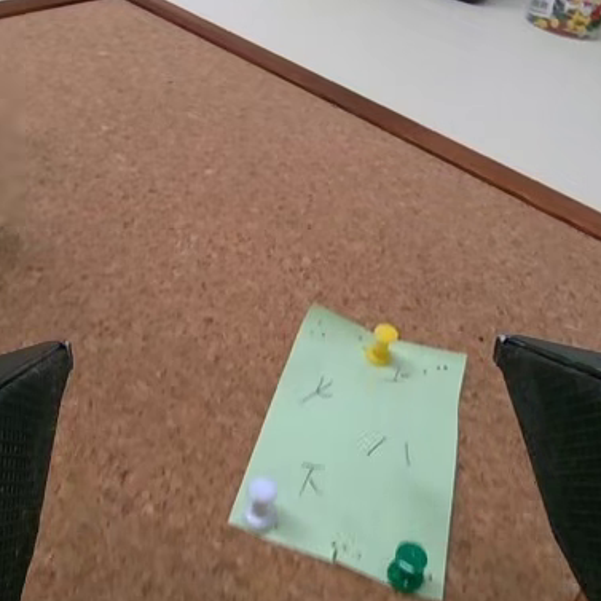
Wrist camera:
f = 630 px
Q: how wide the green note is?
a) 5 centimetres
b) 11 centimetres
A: a)
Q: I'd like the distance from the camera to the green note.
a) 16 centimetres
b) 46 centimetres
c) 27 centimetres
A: a)
